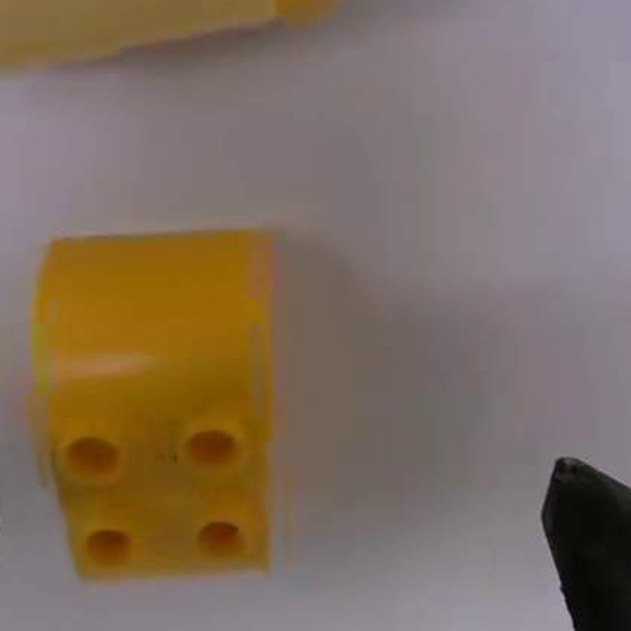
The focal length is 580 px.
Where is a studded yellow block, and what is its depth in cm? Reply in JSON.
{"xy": [151, 419], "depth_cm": 7.7}
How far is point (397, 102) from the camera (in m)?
0.085
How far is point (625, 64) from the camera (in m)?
0.084
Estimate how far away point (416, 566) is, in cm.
12.2
